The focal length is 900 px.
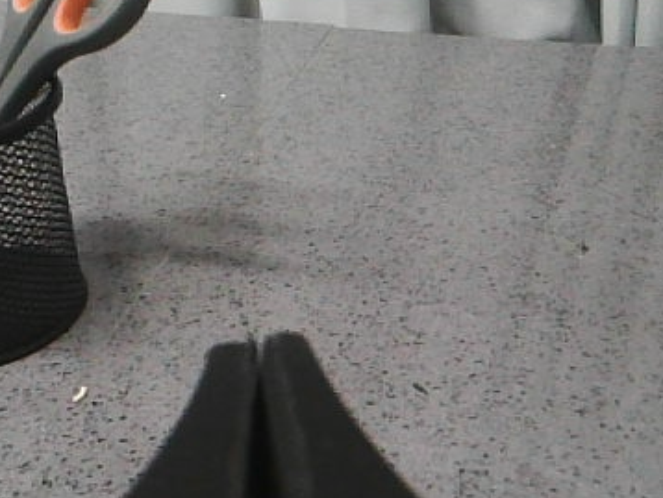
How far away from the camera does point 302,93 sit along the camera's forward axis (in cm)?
56.3

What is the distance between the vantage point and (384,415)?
1.085ft

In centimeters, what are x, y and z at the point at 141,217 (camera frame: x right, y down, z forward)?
(-9.3, -1.5, 44.0)

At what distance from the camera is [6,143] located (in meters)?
0.314

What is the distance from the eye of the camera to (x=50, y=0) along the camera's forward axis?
1.108ft

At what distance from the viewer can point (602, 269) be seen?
0.404 metres

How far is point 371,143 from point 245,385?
414 millimetres

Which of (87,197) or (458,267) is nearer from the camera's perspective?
(458,267)

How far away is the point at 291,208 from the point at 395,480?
1.209 ft

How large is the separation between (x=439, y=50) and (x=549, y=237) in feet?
0.763

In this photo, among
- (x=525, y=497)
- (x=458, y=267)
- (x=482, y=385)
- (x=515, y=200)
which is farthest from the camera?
(x=515, y=200)

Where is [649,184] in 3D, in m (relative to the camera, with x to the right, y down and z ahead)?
(0.157, -0.033, 0.465)

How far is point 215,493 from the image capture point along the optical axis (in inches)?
3.14

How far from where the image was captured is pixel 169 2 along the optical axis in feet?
2.279

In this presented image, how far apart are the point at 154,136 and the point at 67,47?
0.194m

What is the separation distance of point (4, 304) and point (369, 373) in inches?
5.57

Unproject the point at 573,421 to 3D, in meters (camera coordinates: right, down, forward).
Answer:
(0.083, 0.059, 0.330)

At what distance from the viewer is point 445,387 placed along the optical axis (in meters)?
0.343

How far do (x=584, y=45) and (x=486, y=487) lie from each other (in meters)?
0.402

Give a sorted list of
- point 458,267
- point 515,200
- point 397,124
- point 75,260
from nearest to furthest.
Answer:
point 75,260 < point 458,267 < point 515,200 < point 397,124

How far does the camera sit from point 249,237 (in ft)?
1.399

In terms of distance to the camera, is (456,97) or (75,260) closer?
(75,260)

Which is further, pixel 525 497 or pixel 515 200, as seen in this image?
pixel 515 200
